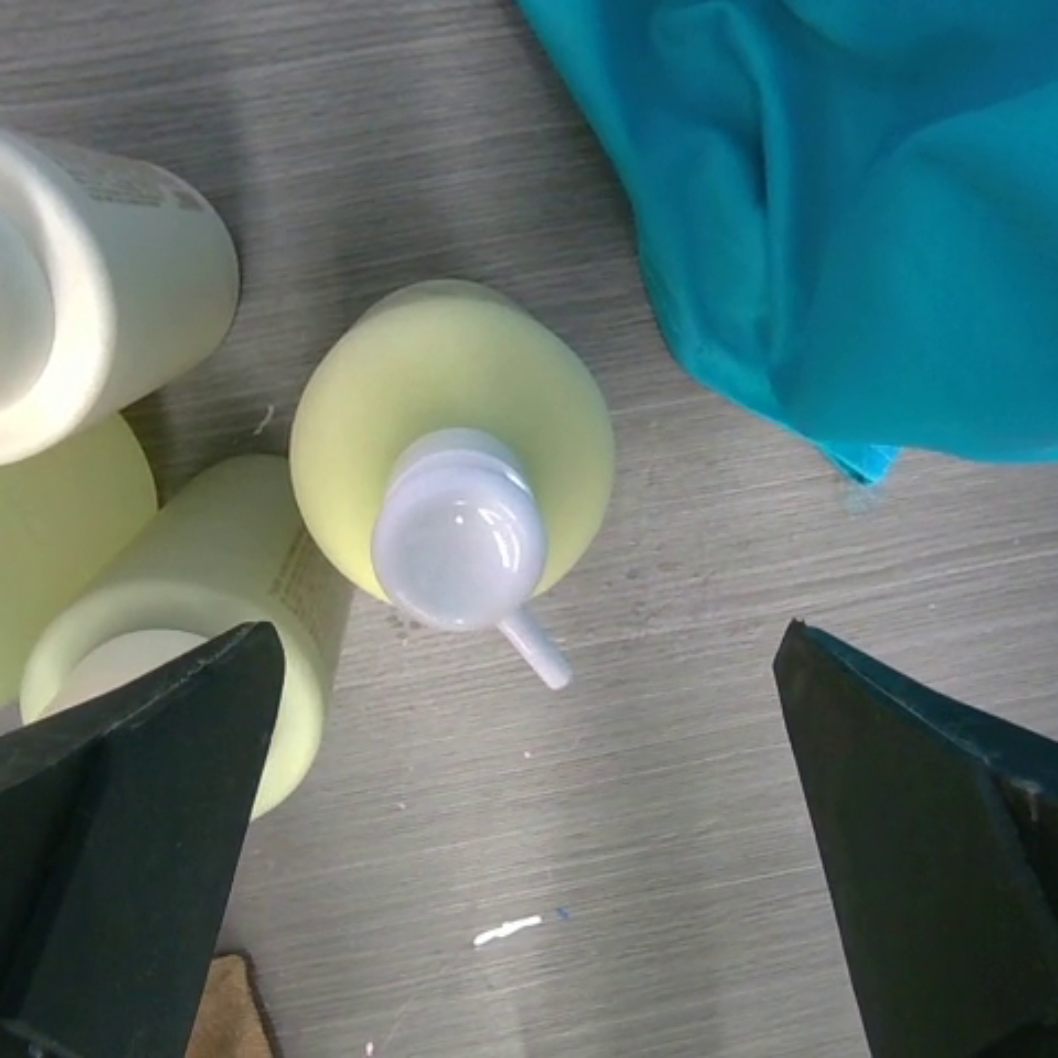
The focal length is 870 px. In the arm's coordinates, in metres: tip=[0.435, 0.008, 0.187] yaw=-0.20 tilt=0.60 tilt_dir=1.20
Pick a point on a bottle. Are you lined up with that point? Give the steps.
Bottle: at (34, 281)
Going straight down, the gripper lands at: (522, 628)
Error right in the image ~ -0.089 m
Error up in the image ~ 0.061 m
Image right, in the arm's axes = (cos(yaw), sin(yaw)) = (cos(-0.20), sin(-0.20)) = (0.980, -0.199)
Image up, in the arm's axes = (-sin(yaw), cos(yaw)) = (0.199, 0.980)
Move = error right * image right + error up * image up = -0.089 * (0.980, -0.199) + 0.061 * (0.199, 0.980) = (-0.075, 0.077) m
Goal = tip + move = (0.435, 0.008) + (-0.075, 0.077) = (0.360, 0.085) m
Distance to move = sqrt((-0.075)**2 + 0.077**2) = 0.107 m
Lined up (within 0.02 m)? 0.107 >= 0.02, so no
